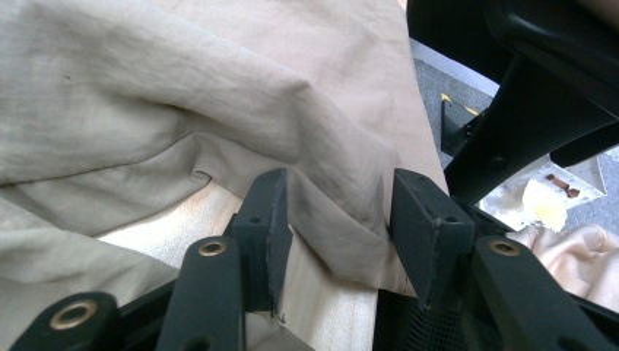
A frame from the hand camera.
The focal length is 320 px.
the point at (533,19) vs the point at (441,261) farther:
point at (533,19)
sensor-to-point at (516,27) distance (cm):
19.1
the point at (542,27) depth (cm):
19.0
distance from the point at (441,261) to the point at (516,27) (cm):
18.8
the point at (594,119) camera range (cm):
22.7
3D dist the point at (603,59) to the point at (533,19) (cm):
4.9
the point at (603,59) camera distance (cm):
19.3
